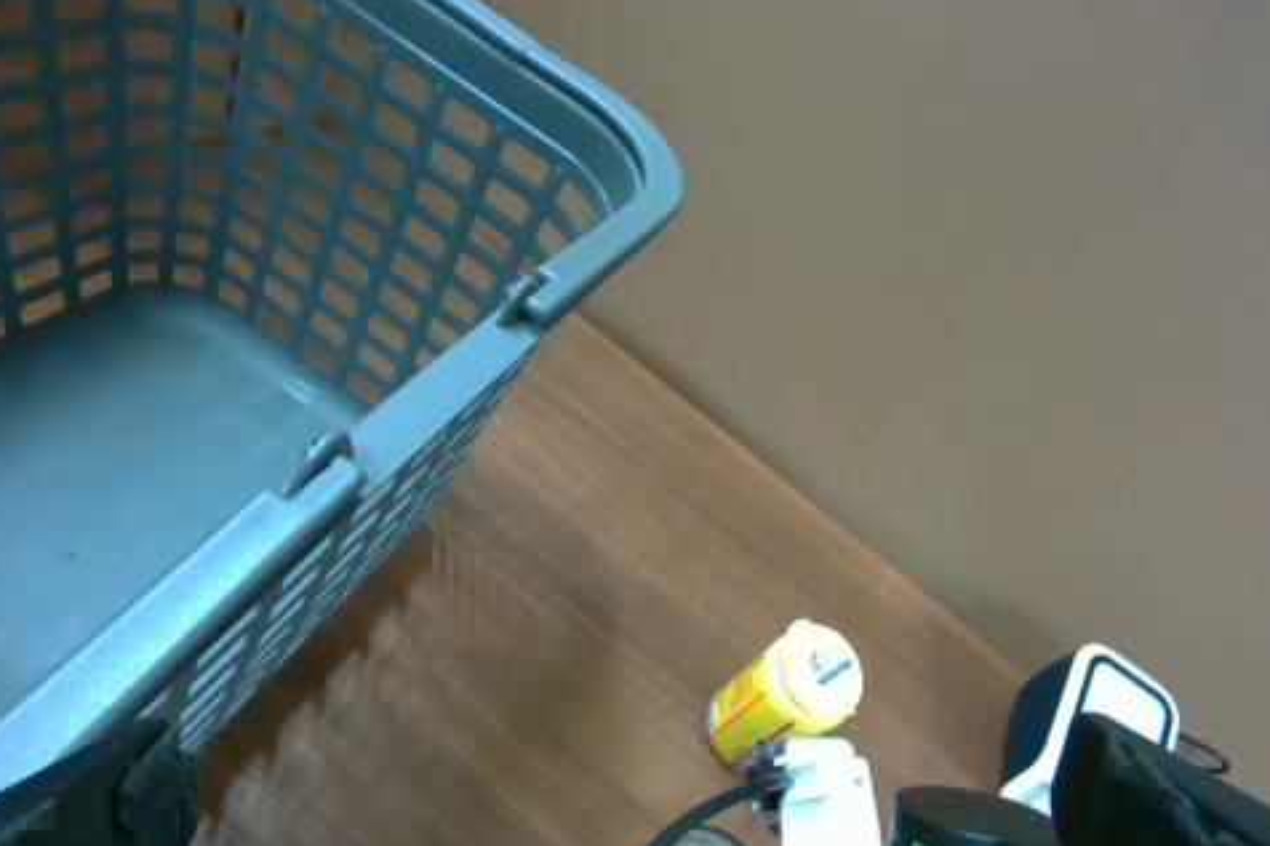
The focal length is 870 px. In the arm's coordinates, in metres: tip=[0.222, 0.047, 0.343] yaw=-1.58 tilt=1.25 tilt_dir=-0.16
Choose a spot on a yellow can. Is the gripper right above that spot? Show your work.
Yellow can: at (793, 695)
Going straight down, the gripper lands: below the picture
Offset right in the picture: about 0.224 m
Offset up in the picture: about 0.191 m
Picture right, in the arm's axes = (cos(yaw), sin(yaw)) = (cos(-1.58), sin(-1.58)) = (-0.009, -1.000)
Picture up, in the arm's axes = (-sin(yaw), cos(yaw)) = (1.000, -0.009)
Move = offset right * picture right + offset up * picture up = 0.224 * (-0.009, -1.000) + 0.191 * (1.000, -0.009) = (0.189, -0.226) m
New position = tip + move = (0.222, 0.047) + (0.189, -0.226) = (0.411, -0.179) m
Length of the move = sqrt(0.189^2 + (-0.226)^2) = 0.295 m
Lined up (within 0.02 m)? 0.295 >= 0.02, so no
